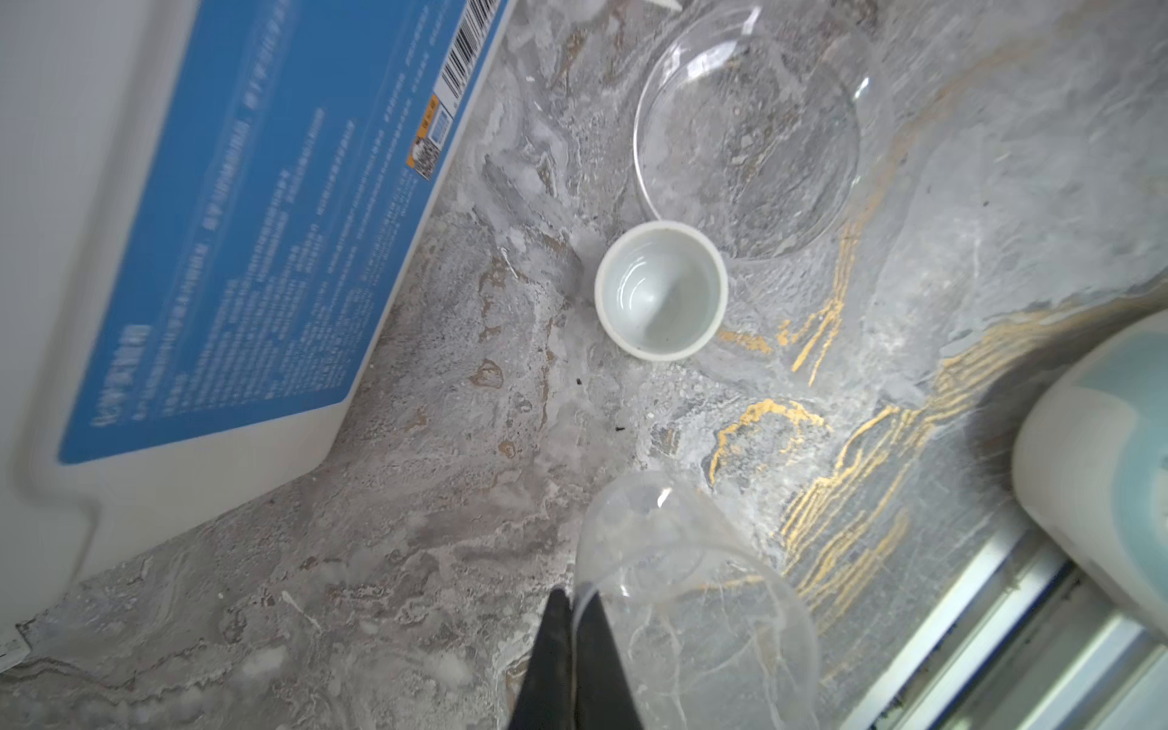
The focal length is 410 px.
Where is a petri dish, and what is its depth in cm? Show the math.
Location: (764, 112)
Edges: (634, 129), (892, 129)
Size in pixels = 892 - 634 = 258 px
Actual size ~ 10.0 cm
Distance from the camera = focal length * actual size / size in pixels = 410 * 10.0 / 258 = 15.9 cm
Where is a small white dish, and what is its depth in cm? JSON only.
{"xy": [663, 287], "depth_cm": 17.2}
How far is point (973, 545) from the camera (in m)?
0.16
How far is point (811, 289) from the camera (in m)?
0.17
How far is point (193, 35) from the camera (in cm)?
7.9
